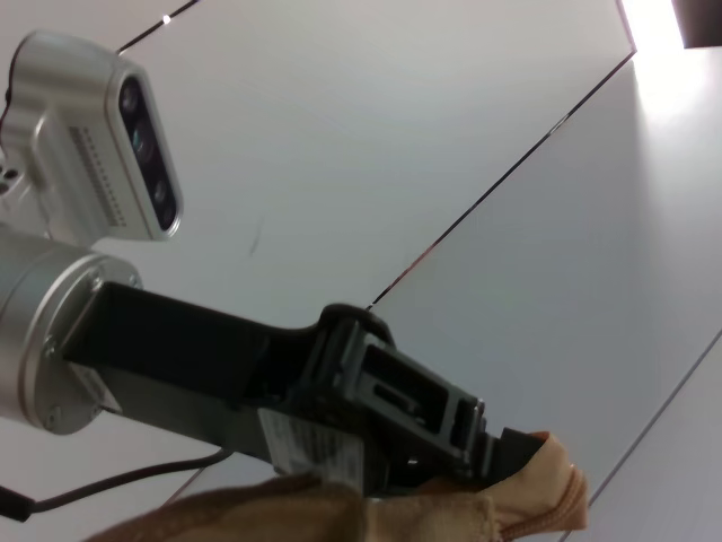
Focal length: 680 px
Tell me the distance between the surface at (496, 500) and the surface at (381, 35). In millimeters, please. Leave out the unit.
702
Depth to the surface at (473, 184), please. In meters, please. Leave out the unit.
0.868
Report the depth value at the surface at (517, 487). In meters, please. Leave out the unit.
0.190
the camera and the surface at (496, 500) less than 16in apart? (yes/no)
Yes.
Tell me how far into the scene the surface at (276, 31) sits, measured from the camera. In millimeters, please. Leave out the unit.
748
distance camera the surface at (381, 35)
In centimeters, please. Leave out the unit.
80.2
